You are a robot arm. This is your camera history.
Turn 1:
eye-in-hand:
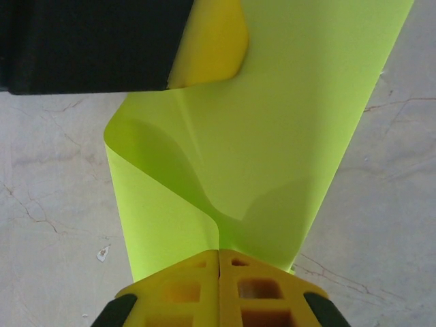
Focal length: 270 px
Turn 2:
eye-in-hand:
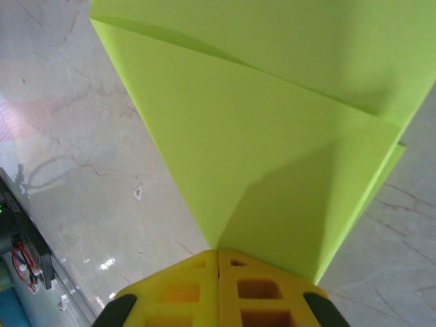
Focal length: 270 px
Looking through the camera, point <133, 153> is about 11cm away.
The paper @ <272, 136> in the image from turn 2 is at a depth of 6cm.
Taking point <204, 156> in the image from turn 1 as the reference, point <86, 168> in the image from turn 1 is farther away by 3cm.
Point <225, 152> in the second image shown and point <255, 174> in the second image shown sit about 1cm from each other.
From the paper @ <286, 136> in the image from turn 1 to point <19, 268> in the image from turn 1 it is 18cm.
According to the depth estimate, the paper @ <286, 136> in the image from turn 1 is 9cm from the camera.
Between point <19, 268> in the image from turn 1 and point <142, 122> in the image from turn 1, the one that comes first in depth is point <142, 122> in the image from turn 1.
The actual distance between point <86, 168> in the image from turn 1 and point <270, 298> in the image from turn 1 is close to 11cm.
